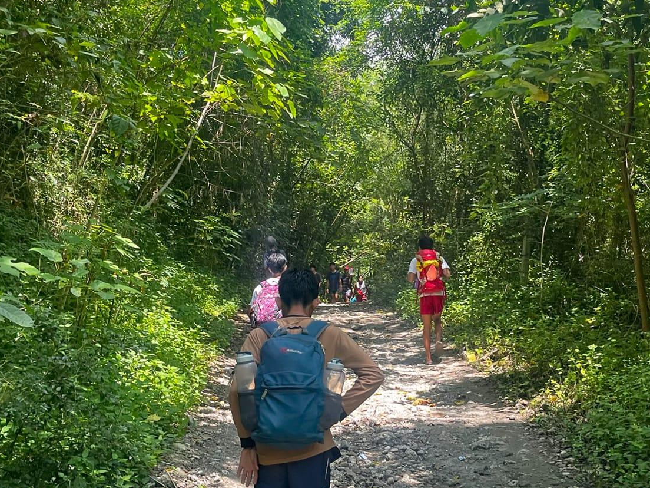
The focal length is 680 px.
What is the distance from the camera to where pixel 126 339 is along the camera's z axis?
274 inches

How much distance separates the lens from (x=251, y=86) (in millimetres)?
7585

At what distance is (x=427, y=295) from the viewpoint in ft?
32.1

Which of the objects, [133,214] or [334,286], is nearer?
[133,214]

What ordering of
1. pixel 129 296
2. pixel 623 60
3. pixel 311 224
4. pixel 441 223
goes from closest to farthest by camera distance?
pixel 623 60
pixel 129 296
pixel 441 223
pixel 311 224

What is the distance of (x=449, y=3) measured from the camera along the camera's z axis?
13.8 m

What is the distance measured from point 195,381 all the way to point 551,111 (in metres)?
5.70

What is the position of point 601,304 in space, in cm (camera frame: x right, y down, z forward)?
(357, 77, 873)

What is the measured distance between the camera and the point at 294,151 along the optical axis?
19185mm

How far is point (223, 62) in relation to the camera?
10491mm

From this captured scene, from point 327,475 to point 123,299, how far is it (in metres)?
5.27

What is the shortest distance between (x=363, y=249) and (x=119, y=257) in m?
20.0

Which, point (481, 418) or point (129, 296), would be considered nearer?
point (481, 418)

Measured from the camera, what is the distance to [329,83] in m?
20.1

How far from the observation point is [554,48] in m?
3.22

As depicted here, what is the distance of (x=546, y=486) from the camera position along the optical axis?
17.0 ft

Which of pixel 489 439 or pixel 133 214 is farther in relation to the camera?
pixel 133 214

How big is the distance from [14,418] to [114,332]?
3.24 metres

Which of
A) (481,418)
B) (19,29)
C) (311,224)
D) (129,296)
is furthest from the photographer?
(311,224)

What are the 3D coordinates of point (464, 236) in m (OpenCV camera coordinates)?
(3.25, -0.18, 15.86)

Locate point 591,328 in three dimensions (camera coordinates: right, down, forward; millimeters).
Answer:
(3151, 995, 8015)

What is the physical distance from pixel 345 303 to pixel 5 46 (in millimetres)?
20949

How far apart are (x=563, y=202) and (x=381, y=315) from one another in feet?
30.7
